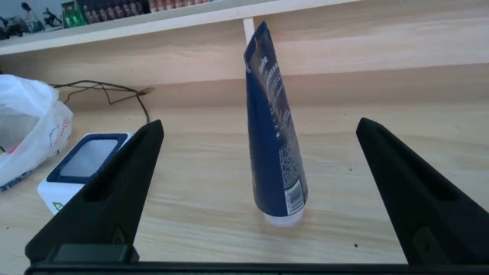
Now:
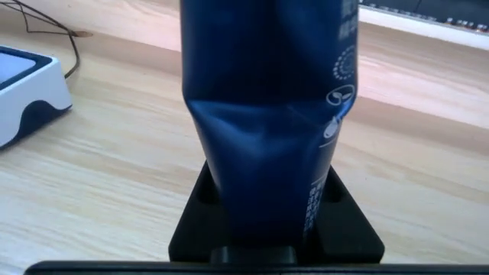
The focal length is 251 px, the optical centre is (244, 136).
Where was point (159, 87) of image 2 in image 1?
[214, 124]
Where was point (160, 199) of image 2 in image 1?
[233, 240]
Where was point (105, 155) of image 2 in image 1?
[183, 205]
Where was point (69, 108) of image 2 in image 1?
hidden
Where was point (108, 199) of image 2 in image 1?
[192, 248]
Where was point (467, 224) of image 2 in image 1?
out of view
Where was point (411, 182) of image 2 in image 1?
out of view
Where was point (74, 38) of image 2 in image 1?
[141, 97]
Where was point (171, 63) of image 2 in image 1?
[220, 95]
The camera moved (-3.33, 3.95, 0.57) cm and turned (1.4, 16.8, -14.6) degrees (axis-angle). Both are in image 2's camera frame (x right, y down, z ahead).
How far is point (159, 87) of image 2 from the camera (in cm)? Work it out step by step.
Same point in image 1: (214, 124)
Lens distortion: small
With the camera's turn undone = (214, 124) rotated by (-1.4, -16.8, 14.6) degrees = (139, 112)
Shift in y = 112 - 87 = 25 px
Pixels from centre = 112 - 136 = -24 px
Depth = (focal length * move down - pixels from centre * move ahead) / shift = (251 * 3.95 - (-24) * 0.57) / 25 = (991.45 - (-13.68)) / 25 = 1005.13 / 25 = 40.2 cm
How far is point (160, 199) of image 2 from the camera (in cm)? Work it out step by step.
Same point in image 1: (233, 240)
Lens distortion: small
With the camera's turn undone = (233, 240) rotated by (-1.4, -16.8, 14.6) degrees = (126, 239)
Shift in y = 239 - 199 = 40 px
Pixels from centre = 239 - 136 = 103 px
Depth = (focal length * move down - pixels from centre * move ahead) / shift = (251 * 3.95 - 103 * 0.57) / 40 = (991.45 - 58.71) / 40 = 932.74 / 40 = 23.3 cm
